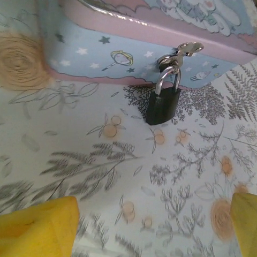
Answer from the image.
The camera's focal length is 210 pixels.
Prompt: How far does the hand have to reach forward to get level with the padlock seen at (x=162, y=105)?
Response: ~98mm

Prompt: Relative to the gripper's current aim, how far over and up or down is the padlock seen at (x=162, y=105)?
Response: 8mm right, then 13mm up

